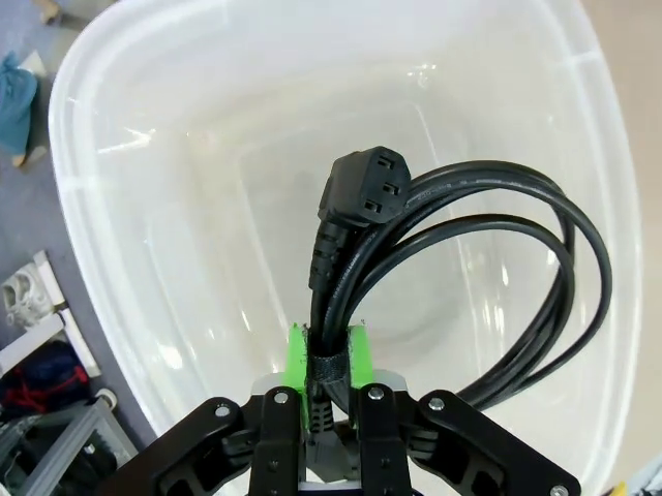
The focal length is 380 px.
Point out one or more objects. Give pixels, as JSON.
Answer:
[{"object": "coiled power cable", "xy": [486, 222]}, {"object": "clear bin", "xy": [125, 207]}]

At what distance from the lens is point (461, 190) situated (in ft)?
0.45

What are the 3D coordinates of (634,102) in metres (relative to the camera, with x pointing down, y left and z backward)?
(-0.134, -0.269, -0.231)

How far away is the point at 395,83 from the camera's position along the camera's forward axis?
21.3cm

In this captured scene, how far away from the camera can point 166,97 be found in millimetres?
168

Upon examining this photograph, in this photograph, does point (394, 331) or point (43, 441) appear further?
point (43, 441)

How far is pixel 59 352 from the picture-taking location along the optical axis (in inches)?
43.29

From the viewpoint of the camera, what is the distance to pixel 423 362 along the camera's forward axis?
0.26 metres

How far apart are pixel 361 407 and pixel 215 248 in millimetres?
158

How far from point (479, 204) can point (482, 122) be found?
5.3 centimetres

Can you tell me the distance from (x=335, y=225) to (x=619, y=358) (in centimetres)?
16.3

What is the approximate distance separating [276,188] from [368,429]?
6.49 inches

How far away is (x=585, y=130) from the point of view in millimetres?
134

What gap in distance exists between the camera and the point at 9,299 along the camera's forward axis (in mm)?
1032

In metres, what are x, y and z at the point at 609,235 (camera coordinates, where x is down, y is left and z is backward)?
(-0.009, -0.132, -0.142)

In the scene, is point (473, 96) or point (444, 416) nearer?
point (444, 416)

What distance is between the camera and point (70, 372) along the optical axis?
111.1 centimetres

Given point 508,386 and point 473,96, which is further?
point 473,96
